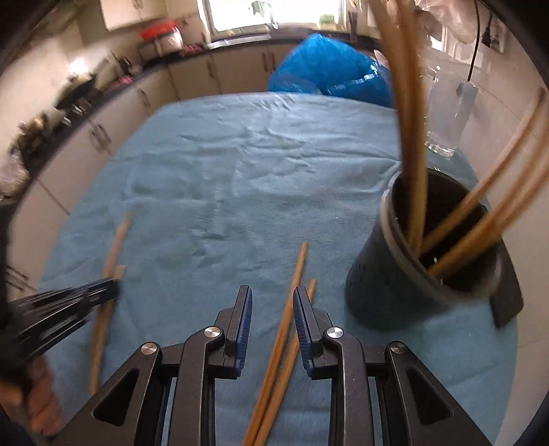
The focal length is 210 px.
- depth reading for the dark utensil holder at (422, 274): 0.067 meters
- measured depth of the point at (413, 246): 0.102 meters
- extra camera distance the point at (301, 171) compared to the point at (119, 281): 0.058 meters
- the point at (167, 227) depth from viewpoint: 0.209 meters
